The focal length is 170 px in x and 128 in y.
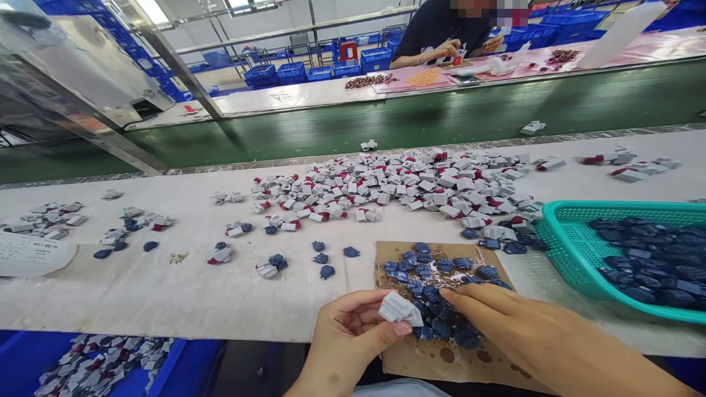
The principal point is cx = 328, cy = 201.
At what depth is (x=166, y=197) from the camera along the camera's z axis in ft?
1.363

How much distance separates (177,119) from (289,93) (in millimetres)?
542

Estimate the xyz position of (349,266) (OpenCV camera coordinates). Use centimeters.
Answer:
(3.0, 12.6, 25.5)

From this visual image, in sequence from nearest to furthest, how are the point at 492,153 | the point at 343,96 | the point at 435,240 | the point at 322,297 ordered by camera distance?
the point at 322,297
the point at 435,240
the point at 492,153
the point at 343,96

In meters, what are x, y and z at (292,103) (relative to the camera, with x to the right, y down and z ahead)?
(-0.150, -0.541, 0.725)

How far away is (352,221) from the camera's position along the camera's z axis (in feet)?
1.000

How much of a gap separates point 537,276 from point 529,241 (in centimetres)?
5.7

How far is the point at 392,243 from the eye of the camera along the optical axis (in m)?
0.266

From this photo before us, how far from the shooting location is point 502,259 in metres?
0.235

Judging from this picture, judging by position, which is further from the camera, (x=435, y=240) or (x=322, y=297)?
(x=435, y=240)

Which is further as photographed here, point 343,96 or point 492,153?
point 343,96

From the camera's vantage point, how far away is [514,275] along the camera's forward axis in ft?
0.729

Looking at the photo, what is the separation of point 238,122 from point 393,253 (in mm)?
5635

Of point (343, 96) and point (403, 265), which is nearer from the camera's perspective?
point (403, 265)

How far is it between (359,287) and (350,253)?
0.193 ft

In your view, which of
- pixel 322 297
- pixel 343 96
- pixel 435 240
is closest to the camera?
pixel 322 297

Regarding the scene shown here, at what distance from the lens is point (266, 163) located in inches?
17.95

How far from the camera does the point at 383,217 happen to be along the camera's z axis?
303mm

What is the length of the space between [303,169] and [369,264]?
290 millimetres

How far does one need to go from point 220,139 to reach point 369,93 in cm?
80.4

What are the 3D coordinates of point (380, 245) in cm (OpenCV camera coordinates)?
(8.0, 9.0, 26.7)

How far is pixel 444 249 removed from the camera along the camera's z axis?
251mm

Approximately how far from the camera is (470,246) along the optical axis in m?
0.249
